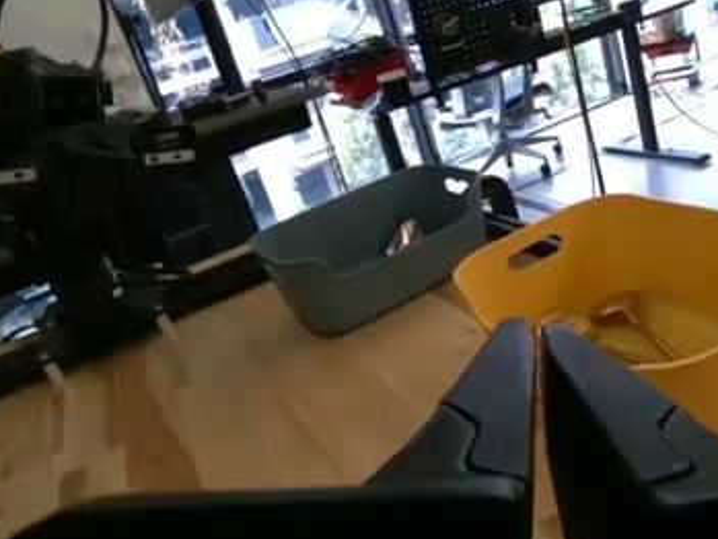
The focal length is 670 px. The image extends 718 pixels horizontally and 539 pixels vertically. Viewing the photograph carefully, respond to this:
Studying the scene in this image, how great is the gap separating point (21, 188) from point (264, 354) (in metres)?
0.22

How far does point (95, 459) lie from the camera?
0.54m

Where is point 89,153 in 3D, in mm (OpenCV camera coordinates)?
(-200, -89, 548)

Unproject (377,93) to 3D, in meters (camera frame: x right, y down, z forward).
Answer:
(0.077, -0.663, 2.517)

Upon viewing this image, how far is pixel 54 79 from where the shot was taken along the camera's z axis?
587 mm

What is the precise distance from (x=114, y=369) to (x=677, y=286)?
527 millimetres

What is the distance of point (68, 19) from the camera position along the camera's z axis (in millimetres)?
2859

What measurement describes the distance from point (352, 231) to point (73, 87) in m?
0.27

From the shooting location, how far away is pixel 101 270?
2.395 ft

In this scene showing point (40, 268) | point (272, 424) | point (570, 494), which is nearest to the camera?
point (570, 494)

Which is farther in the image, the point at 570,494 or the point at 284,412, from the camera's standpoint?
the point at 284,412

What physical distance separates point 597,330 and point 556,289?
4.2 centimetres

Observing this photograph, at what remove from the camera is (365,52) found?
8.906 feet

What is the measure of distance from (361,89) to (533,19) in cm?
72.1

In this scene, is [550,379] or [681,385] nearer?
[550,379]

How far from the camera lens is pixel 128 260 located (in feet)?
2.56

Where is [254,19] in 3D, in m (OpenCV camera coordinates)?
(-0.526, -1.296, 3.544)

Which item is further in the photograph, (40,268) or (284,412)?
(40,268)

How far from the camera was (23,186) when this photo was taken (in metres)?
0.55

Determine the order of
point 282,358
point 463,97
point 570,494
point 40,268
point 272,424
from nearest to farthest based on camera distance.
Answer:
point 570,494
point 272,424
point 282,358
point 40,268
point 463,97

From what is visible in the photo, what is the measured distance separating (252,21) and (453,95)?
111.1cm

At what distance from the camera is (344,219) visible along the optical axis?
2.258 feet

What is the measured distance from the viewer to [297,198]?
11.827 ft
